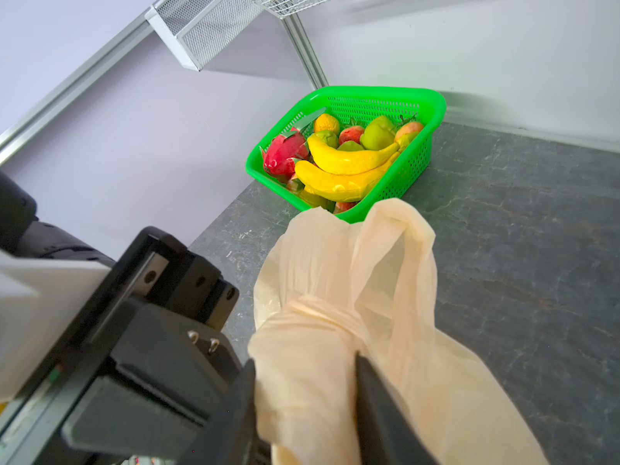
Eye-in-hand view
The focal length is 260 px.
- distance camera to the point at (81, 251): 151 mm
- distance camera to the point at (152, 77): 556 mm
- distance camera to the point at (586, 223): 296 mm
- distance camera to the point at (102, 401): 94 mm
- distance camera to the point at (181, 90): 594 mm
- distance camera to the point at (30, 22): 435 mm
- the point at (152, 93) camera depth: 568 mm
